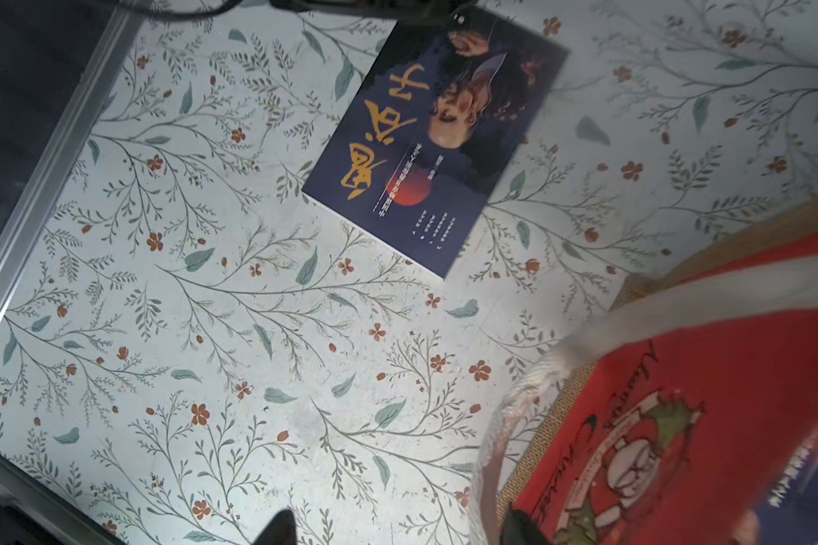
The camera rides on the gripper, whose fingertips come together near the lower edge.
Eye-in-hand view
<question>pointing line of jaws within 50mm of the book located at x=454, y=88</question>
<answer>Nope</answer>
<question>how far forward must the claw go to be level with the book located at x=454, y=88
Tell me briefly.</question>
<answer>Still 346mm.</answer>
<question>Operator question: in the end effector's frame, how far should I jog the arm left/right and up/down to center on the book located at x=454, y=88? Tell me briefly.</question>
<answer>Go 41mm right and 100mm up.</answer>
